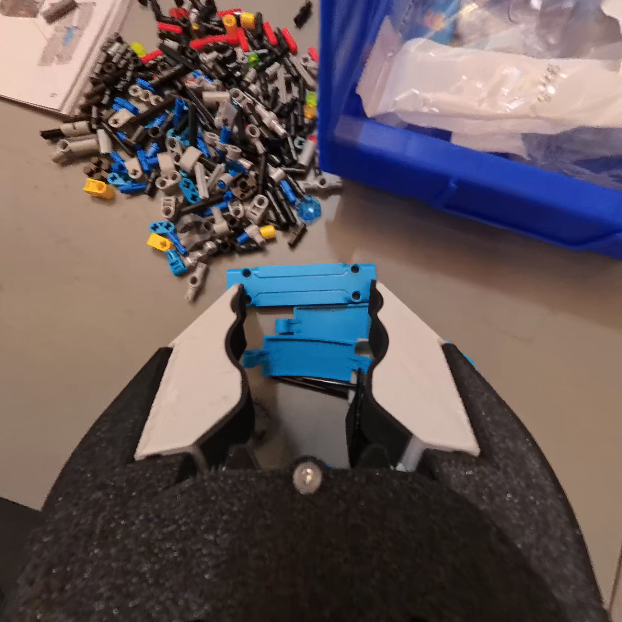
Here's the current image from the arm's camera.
nearer of the desk at column 84, row 319 and the surface at column 416, row 402	the surface at column 416, row 402
camera range to the blue panel assembly at column 313, row 336	15.1 cm
depth of the surface at column 401, row 365	8.2 cm
further back: the surface at column 414, row 202 or the surface at column 232, row 313	the surface at column 414, row 202
the surface at column 143, row 91 vs the surface at column 382, row 423 closest	the surface at column 382, row 423
